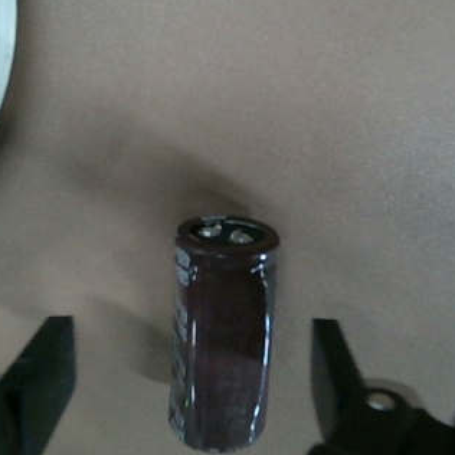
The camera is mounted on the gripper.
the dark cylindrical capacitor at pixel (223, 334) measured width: 2.7cm.
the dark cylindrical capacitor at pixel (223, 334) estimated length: 6.6cm.
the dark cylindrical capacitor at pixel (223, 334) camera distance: 14.8cm.
